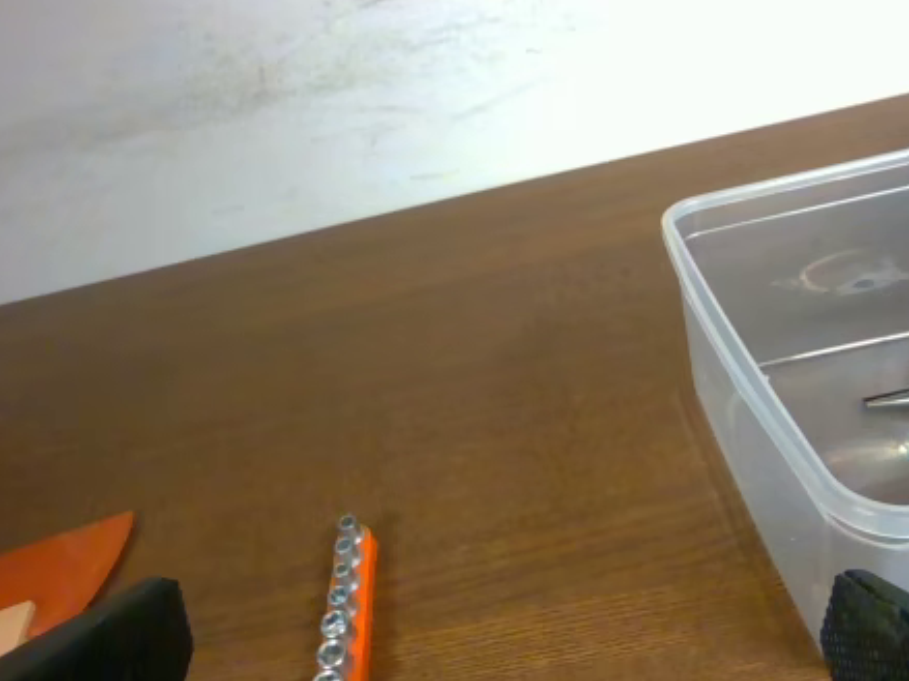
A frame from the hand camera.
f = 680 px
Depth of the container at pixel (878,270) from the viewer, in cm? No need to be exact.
Approx. 32 cm.
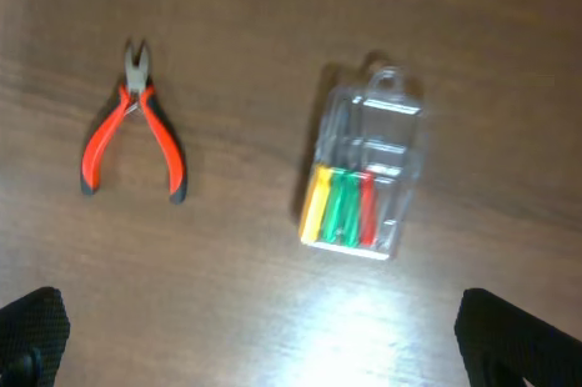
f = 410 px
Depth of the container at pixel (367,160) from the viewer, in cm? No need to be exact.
Approx. 28 cm.
